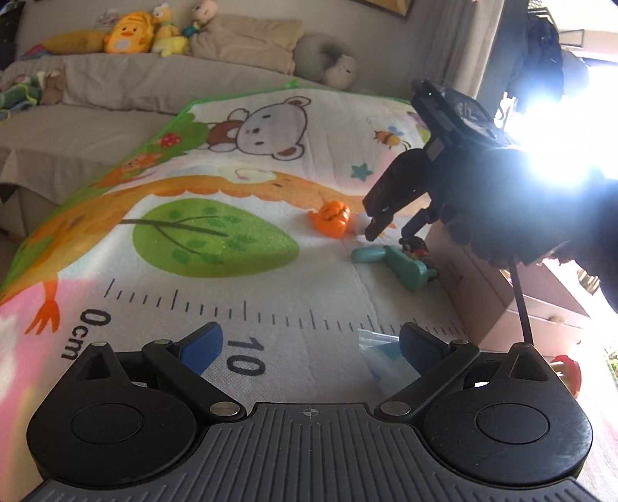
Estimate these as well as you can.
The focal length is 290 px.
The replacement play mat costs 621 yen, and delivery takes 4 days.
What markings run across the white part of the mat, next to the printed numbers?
Ruler-like tick marks
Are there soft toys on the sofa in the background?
Yes, several soft toys are sitting along the back of the sofa.
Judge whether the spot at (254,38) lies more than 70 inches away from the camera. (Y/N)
N
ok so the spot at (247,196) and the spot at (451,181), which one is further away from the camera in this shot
spot at (247,196)
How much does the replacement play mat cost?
The replacement play mat costs 621 yen.
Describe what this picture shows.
A black gripper is held over a colourful children's play mat with small objects and a pink box on it, with a sofa in the background and a dark device at the right.
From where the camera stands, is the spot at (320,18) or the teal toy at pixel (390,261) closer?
teal toy at pixel (390,261)
